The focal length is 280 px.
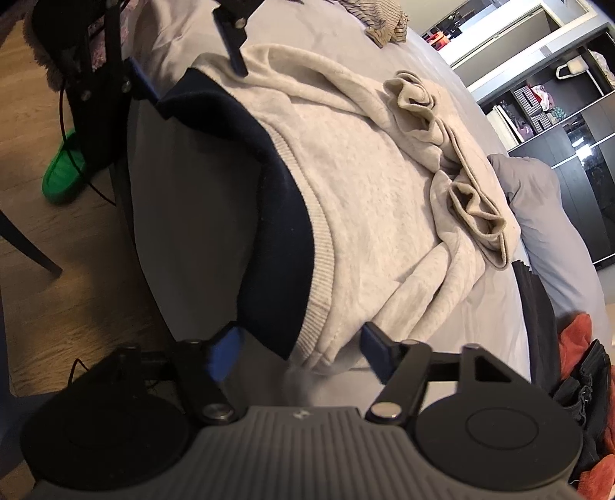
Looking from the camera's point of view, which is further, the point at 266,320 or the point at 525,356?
the point at 525,356

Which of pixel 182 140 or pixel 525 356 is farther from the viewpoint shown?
pixel 525 356

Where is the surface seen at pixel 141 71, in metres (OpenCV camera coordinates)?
(-0.100, -0.116, 0.130)

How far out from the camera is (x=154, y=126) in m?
0.207

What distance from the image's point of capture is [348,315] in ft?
0.479

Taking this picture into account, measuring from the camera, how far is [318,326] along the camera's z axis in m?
0.140

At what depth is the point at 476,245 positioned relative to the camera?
262 millimetres

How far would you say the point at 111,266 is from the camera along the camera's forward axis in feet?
1.656

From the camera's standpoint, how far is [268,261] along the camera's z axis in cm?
13.0

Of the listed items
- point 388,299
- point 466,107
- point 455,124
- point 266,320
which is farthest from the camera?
point 466,107

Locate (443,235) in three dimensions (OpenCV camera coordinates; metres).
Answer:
(0.140, -0.023, 0.261)

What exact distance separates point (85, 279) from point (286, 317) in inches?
21.31

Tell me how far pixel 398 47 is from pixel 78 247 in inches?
35.28

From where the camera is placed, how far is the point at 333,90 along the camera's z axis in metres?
0.237

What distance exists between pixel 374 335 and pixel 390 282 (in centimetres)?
7.0

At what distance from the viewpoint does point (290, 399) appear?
6.48 inches

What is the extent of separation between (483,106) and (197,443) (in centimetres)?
289.6

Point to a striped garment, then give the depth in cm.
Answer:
[384, 23], 43.5 cm
